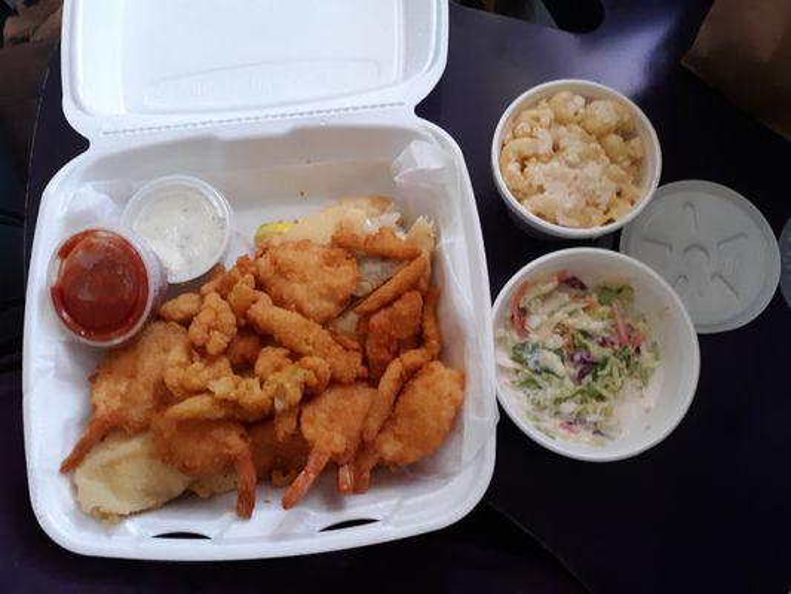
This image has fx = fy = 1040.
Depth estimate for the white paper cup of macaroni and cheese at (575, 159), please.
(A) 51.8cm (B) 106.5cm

A

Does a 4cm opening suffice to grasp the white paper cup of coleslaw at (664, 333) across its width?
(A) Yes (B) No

B

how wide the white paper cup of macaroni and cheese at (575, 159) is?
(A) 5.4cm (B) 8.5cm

B

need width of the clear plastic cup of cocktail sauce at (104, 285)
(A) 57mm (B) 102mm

A

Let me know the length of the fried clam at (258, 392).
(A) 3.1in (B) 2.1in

A

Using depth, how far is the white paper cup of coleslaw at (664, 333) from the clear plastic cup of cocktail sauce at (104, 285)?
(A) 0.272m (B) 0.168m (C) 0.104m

A

